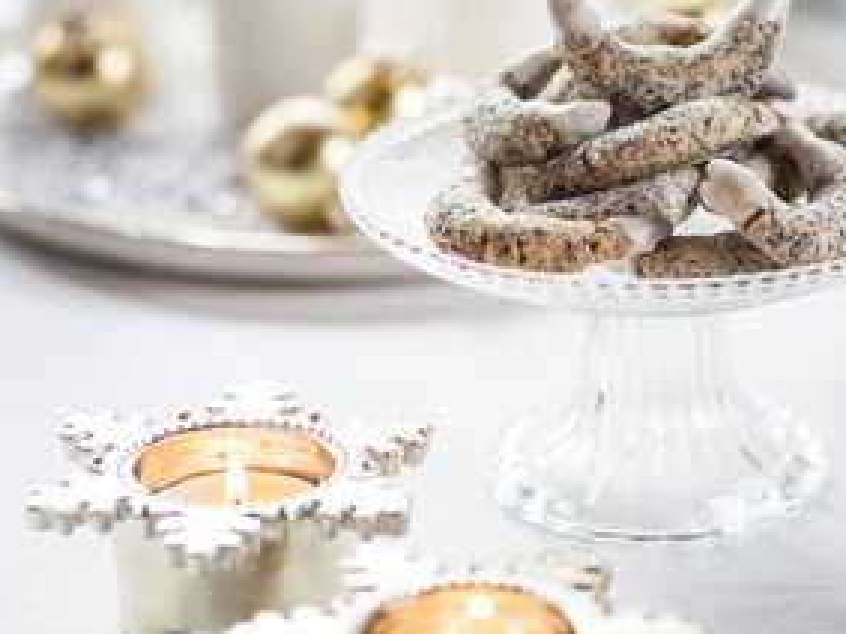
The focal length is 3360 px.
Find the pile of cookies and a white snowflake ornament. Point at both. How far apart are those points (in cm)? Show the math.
Pile of cookies: at (665, 154), depth ≈ 96.9 cm
White snowflake ornament: at (228, 509), depth ≈ 92.2 cm
Difference in the image plane ≈ 15.6 cm
Depth difference = 96.9 − 92.2 = 4.7 cm
Distance = √(difference in the image plane² + depth difference²) = √(15.6² + 4.7²) = 16.3 cm
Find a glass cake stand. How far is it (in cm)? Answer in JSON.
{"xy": [641, 354], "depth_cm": 104.2}
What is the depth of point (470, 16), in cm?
132.7
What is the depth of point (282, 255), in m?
1.19
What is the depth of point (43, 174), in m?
1.29
